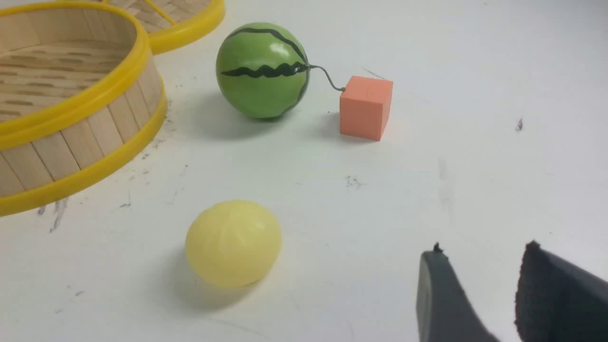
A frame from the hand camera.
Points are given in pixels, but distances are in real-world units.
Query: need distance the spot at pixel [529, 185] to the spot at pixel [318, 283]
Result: 0.169 metres.
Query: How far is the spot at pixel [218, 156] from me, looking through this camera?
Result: 0.342 metres.
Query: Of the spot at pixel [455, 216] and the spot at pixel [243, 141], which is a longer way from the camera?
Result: The spot at pixel [243, 141].
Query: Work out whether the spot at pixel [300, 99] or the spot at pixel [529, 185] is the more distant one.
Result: The spot at pixel [300, 99].
